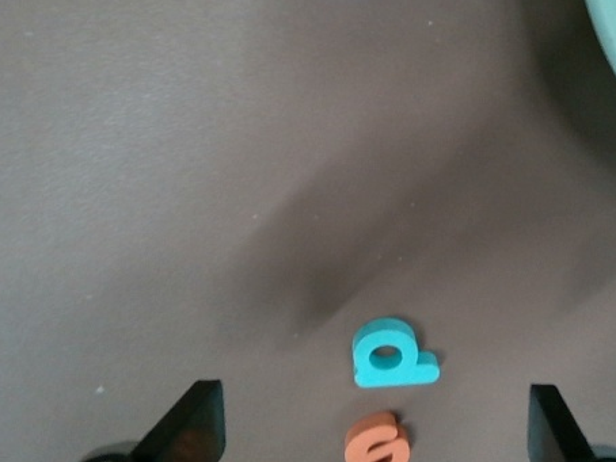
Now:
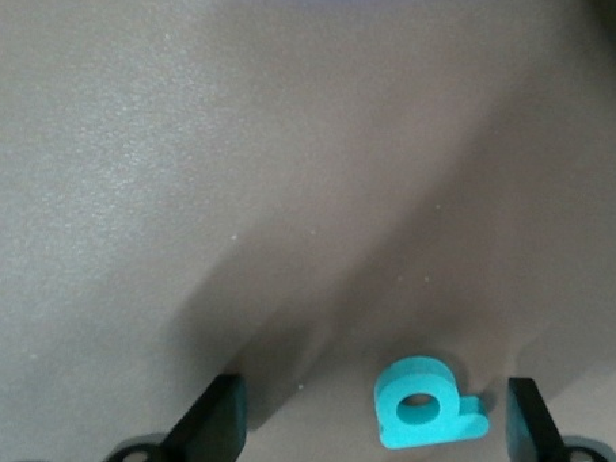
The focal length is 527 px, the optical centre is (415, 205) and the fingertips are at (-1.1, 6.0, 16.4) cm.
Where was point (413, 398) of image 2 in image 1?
[382, 349]
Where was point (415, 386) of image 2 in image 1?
[385, 340]
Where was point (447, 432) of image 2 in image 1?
[406, 377]
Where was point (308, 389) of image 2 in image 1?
[301, 337]
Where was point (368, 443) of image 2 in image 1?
[344, 382]
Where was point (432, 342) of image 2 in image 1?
[400, 307]
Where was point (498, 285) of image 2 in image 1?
[454, 267]
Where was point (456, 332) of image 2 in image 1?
[419, 301]
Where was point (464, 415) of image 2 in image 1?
[420, 365]
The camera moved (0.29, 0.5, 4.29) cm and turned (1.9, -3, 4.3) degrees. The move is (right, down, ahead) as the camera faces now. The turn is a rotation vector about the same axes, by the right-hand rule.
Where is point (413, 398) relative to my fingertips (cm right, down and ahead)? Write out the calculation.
In image 1: (382, 349)
Lens distortion: small
With the camera's turn undone = (382, 349) rotated by (-1.9, 3, -4.3) degrees = (421, 369)
Parallax in y = 369 - 398 = -29 px
Pixels from centre = 369 - 205 = 164 px
Depth = (focal length * move down - pixels from centre * move ahead) / parallax = (527 * 0.5 - 164 * 4.29) / (-29) = (263.5 - 703.56) / (-29) = -440.06 / (-29) = 15.2 cm
Right of the camera = (x - centre x) * depth / focal length = (413 - 415) * 15.2 / 527 = -0.1 cm
Down from the camera = (y - centre y) * depth / focal length = (398 - 205) * 15.2 / 527 = 5.6 cm
From the fingertips = (right, down, depth) - fingertips = (-0.1, 5.6, 15.2) - (-1.1, 6.0, 16.4) = (1.0, -0.4, -1.2) cm
Would the fingertips close on that exact spot? yes
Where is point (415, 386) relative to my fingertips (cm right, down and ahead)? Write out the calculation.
In image 1: (385, 340)
Lens distortion: small
With the camera's turn undone = (385, 340) rotated by (-1.9, 3, -4.3) degrees = (423, 359)
Parallax in y = 359 - 386 = -27 px
Pixels from centre = 359 - 205 = 154 px
Depth = (focal length * move down - pixels from centre * move ahead) / parallax = (527 * 0.5 - 154 * 4.29) / (-27) = (263.5 - 660.66) / (-27) = -397.16 / (-27) = 14.7 cm
Right of the camera = (x - centre x) * depth / focal length = (415 - 415) * 14.7 / 527 = 0.0 cm
Down from the camera = (y - centre y) * depth / focal length = (386 - 205) * 14.7 / 527 = 5.0 cm
From the fingertips = (right, down, depth) - fingertips = (0.0, 5.0, 14.7) - (-1.1, 6.0, 16.4) = (1.1, -1.0, -1.7) cm
Would the fingertips close on that exact spot? maybe
